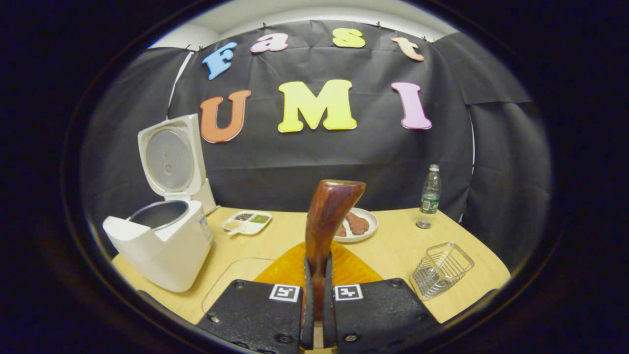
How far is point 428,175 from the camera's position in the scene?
1.328ft

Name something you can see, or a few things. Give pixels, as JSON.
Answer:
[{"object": "clear container", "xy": [231, 280]}, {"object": "open rice cooker", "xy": [161, 236]}, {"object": "wire chopstick holder", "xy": [442, 269]}]

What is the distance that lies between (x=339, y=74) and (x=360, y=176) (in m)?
0.589

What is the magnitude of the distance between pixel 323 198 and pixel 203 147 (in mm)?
843

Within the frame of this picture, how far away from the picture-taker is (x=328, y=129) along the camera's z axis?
26.07 inches

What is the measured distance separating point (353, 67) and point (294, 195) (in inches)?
31.54

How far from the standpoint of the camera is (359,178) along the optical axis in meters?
0.680

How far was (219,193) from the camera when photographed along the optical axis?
70.3cm

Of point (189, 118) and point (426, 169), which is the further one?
point (426, 169)

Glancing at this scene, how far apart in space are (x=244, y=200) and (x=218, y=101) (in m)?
0.618

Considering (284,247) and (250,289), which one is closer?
(250,289)

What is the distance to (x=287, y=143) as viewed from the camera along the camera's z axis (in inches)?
26.61

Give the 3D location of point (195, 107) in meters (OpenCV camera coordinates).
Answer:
(-0.683, -0.468, 0.598)

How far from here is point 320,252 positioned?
0.092m

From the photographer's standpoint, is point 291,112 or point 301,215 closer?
point 301,215

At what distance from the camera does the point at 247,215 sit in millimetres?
571

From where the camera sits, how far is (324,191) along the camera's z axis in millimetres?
86

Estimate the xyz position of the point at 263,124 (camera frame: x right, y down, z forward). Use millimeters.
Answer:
(-243, -296, 658)
